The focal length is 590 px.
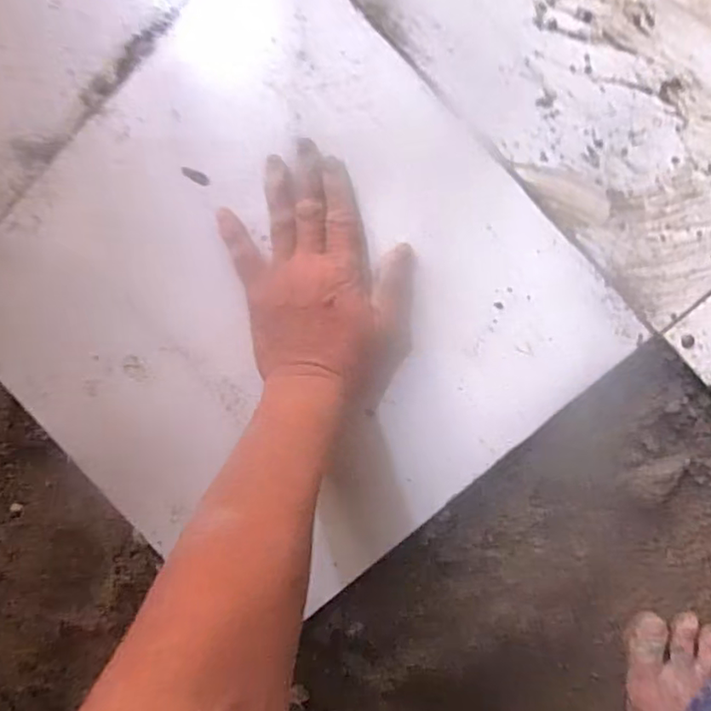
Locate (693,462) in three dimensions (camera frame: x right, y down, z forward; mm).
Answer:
(251, 80, 435)

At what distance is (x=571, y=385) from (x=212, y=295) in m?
0.27

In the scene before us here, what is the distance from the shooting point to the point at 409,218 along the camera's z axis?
423 millimetres

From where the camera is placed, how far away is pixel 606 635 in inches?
18.34

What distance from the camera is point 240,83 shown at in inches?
16.88

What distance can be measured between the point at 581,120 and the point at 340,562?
36.2cm

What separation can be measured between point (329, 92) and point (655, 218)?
242 millimetres

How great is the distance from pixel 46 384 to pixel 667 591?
51.6 cm

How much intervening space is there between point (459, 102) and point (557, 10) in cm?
8.3

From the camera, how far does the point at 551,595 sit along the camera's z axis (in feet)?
1.50

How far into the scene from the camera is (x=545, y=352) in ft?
1.39

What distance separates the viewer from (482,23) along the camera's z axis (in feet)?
1.35

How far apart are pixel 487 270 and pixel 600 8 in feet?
0.60

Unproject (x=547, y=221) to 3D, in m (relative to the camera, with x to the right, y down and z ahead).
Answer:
(0.133, -0.092, 0.413)

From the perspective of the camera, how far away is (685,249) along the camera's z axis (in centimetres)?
40.5

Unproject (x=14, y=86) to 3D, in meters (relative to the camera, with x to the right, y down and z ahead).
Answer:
(-0.261, -0.205, 0.458)

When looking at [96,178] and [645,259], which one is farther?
[96,178]

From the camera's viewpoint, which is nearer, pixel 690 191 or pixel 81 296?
pixel 690 191

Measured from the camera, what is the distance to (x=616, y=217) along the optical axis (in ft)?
1.34

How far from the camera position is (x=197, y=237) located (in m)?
0.45
